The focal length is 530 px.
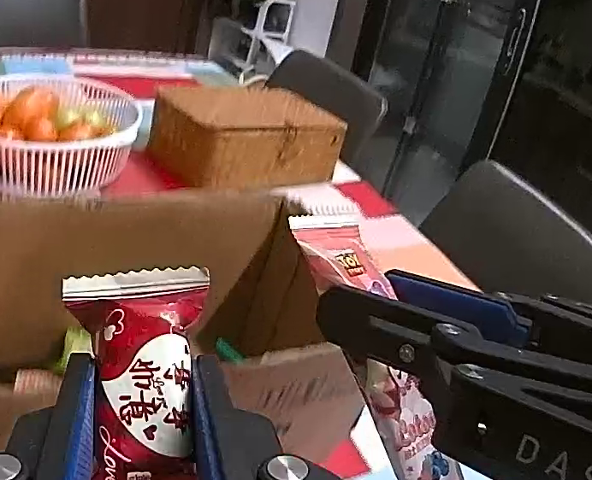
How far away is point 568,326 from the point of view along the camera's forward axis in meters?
0.161

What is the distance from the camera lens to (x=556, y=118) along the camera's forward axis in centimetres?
239.7

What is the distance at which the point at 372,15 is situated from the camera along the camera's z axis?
1982 millimetres

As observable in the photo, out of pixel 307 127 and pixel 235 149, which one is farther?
pixel 307 127

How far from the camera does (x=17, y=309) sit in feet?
1.033

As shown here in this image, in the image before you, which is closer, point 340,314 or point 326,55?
point 340,314

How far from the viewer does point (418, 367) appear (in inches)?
5.25

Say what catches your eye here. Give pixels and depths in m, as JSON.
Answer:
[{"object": "candy packet", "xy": [141, 392], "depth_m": 0.102}]

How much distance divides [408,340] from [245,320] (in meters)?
0.304

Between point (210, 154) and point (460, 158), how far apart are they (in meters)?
1.311

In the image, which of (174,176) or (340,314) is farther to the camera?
(174,176)

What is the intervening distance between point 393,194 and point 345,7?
0.760 metres

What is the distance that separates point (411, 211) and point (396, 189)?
0.368 feet

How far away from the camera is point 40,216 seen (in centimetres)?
28.8

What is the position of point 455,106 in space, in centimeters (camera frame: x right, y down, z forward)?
(57.2, -44.7, 173.2)

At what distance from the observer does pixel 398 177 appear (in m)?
2.011

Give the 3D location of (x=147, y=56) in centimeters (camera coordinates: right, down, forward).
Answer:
(-34.0, -44.5, 117.8)

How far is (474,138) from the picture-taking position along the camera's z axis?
5.446 feet
